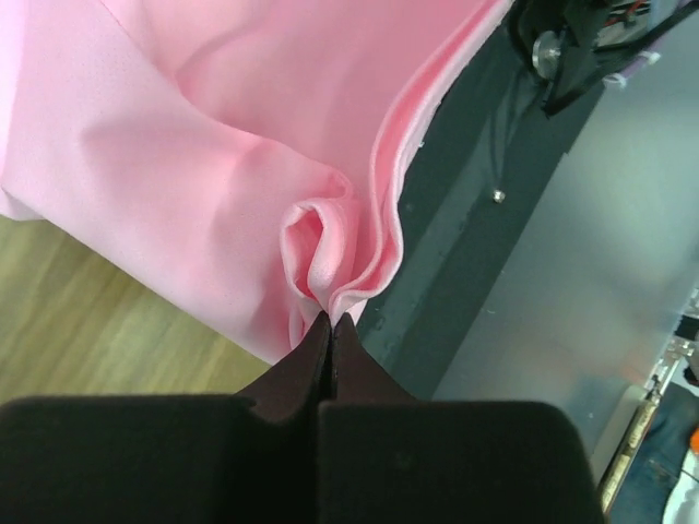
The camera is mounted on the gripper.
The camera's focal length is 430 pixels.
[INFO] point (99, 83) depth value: 141 millimeters
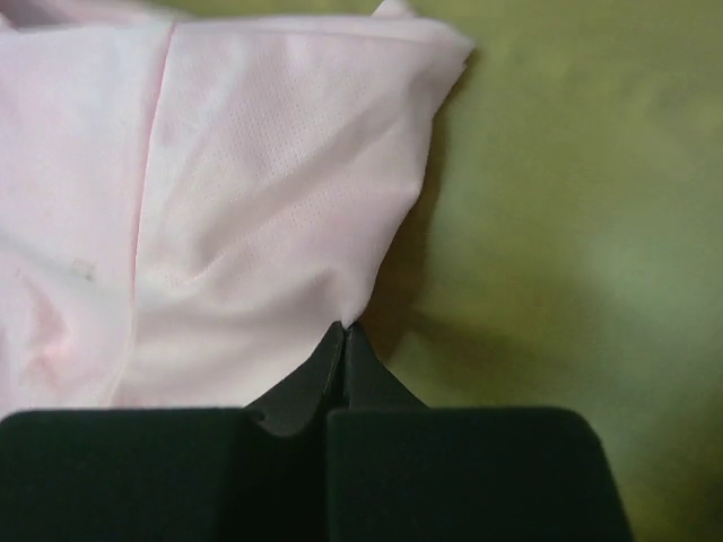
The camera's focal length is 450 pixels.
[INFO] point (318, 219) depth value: 150 millimeters
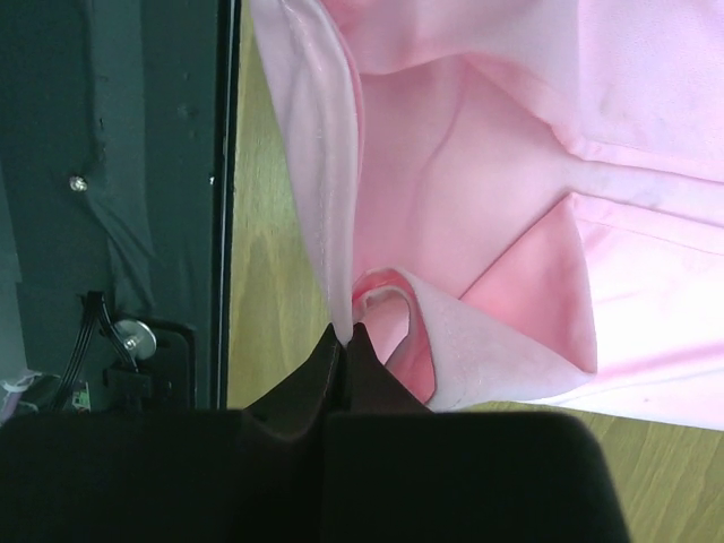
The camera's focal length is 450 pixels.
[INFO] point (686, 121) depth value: 200 millimeters
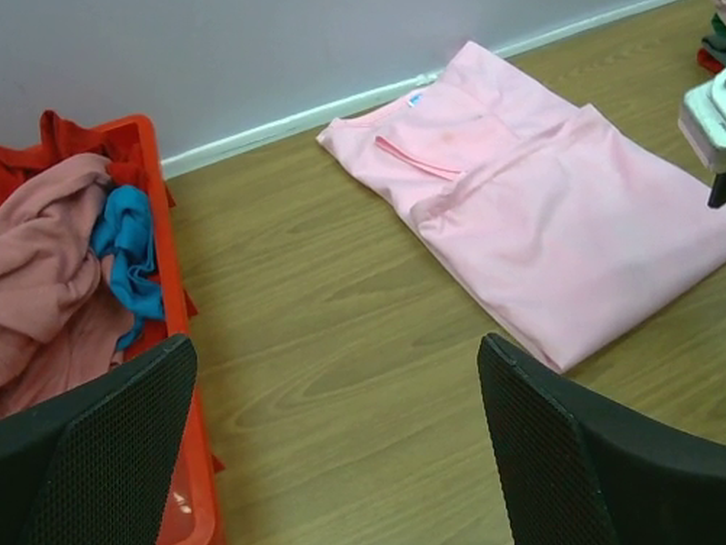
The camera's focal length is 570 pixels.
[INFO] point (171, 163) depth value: 645 millimeters
